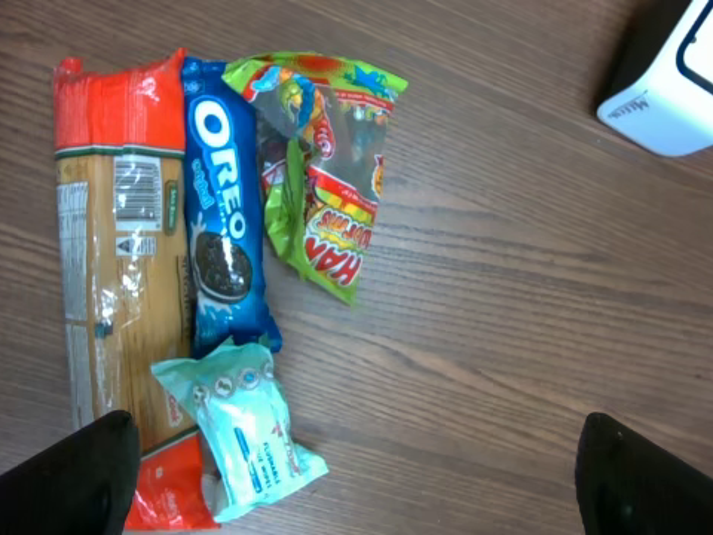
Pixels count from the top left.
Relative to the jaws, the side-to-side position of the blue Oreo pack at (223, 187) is 3 in to the left.
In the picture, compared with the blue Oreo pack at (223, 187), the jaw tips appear lower.
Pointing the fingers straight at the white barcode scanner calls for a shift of 10 in to the right and 3 in up.
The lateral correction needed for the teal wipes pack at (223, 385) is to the left.
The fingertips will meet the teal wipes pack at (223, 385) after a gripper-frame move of 3 in to the left, 5 in down and 6 in forward.
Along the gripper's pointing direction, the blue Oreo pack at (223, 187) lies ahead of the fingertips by 9 in.
